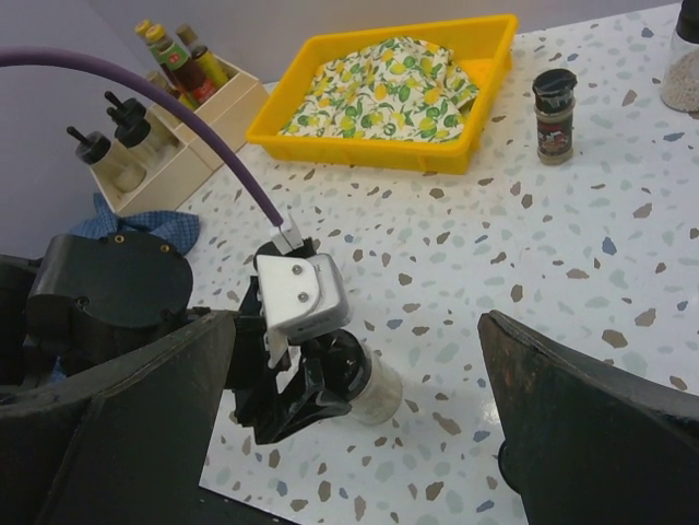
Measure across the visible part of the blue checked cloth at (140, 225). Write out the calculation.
True size ≈ 16.9 cm
Endpoints: (96, 216), (196, 238)
Apparent size = sqrt((196 - 96)^2 + (238 - 216)^2) = 102 px
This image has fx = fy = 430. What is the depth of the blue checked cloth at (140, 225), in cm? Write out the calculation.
Depth = focal length * true size / apparent size = 430 * 16.9 / 102 = 71.2 cm
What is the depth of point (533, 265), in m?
0.459
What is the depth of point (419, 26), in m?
0.646
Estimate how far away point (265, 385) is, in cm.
29.8
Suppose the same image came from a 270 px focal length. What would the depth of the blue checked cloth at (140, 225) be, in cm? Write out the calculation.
Depth = focal length * true size / apparent size = 270 * 16.9 / 102 = 44.7 cm
